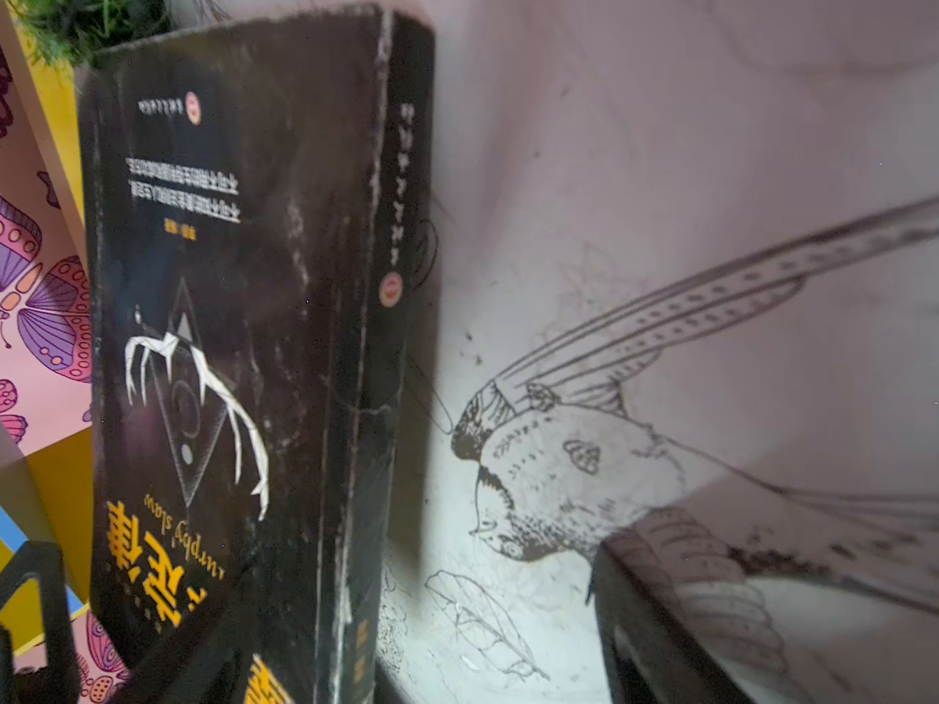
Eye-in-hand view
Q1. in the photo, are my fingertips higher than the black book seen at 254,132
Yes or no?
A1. No.

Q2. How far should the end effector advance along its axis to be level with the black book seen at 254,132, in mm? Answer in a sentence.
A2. Only counting the approach direction, the black book seen at 254,132 is forward of the fingertip plane by 38 mm.

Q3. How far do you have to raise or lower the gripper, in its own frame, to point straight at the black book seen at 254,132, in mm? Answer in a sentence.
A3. The TCP, moving up or down in the gripper's own frame to center on the black book seen at 254,132, needs to go 79 mm up.

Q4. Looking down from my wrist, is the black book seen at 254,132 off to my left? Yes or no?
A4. yes

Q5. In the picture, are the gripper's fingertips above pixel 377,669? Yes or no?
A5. Yes.

